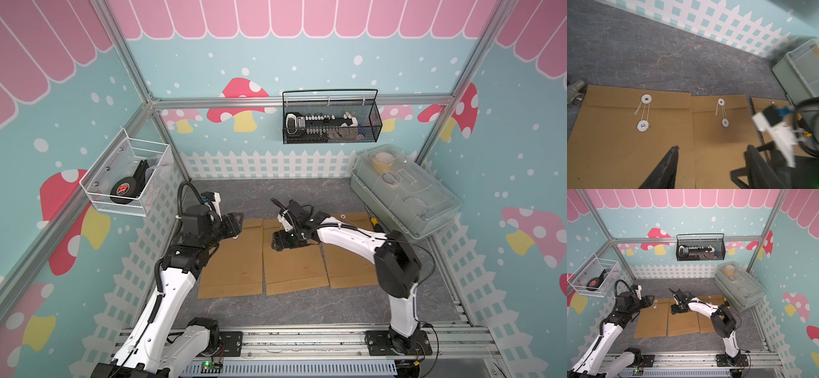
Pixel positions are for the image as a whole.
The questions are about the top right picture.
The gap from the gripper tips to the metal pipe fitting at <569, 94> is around 353 mm.
